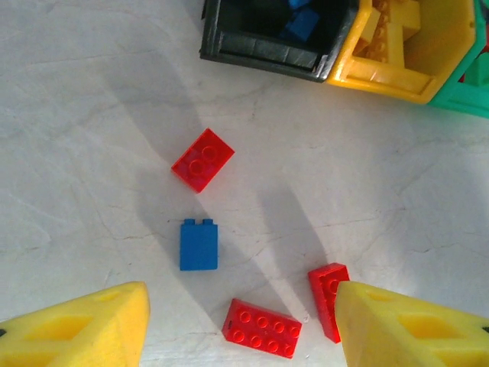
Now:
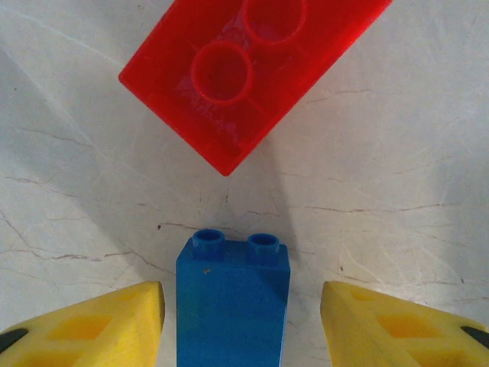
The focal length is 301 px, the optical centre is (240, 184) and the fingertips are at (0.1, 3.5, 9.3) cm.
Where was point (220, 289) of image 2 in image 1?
[195, 235]
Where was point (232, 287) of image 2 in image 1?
[199, 234]
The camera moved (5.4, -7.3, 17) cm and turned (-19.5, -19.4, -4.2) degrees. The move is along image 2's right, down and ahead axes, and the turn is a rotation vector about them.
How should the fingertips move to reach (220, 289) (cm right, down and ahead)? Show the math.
Match in image 1: (195, 235)
Lens distortion: small
Without the rotation = (195, 235) rotated by (19.5, 19.4, 4.2) degrees = (299, 131)
Shift in y = 131 - 289 = -158 px
Pixels from centre = 131 - 184 = -53 px
Depth = (focal length × move down - pixels from centre × move ahead) / shift = (301 × (-7.3) - (-53) × 17) / (-158) = (-2197.3 - (-901)) / (-158) = -1296.3 / (-158) = 8.2 cm
Right of the camera = (x - centre x) × depth / focal length = (220 - 240) × 8.2 / 301 = -0.5 cm
Down from the camera = (y - centre y) × depth / focal length = (289 - 184) × 8.2 / 301 = 2.9 cm
From the fingertips = (right, down, depth) - fingertips = (-0.5, 2.9, 8.2) - (0.1, 3.5, 9.3) = (-0.6, -0.6, -1.1) cm
Would the fingertips close on that exact spot? maybe
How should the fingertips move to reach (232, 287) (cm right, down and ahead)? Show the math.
Match in image 1: (199, 234)
Lens distortion: small
Without the rotation = (199, 234) rotated by (19.5, 19.4, 4.2) degrees = (303, 130)
Shift in y = 130 - 287 = -157 px
Pixels from centre = 130 - 184 = -54 px
Depth = (focal length × move down - pixels from centre × move ahead) / shift = (301 × (-7.3) - (-54) × 17) / (-157) = (-2197.3 - (-918)) / (-157) = -1279.3 / (-157) = 8.1 cm
Right of the camera = (x - centre x) × depth / focal length = (232 - 240) × 8.1 / 301 = -0.2 cm
Down from the camera = (y - centre y) × depth / focal length = (287 - 184) × 8.1 / 301 = 2.8 cm
From the fingertips = (right, down, depth) - fingertips = (-0.2, 2.8, 8.1) - (0.1, 3.5, 9.3) = (-0.3, -0.7, -1.2) cm
Would the fingertips close on that exact spot? maybe
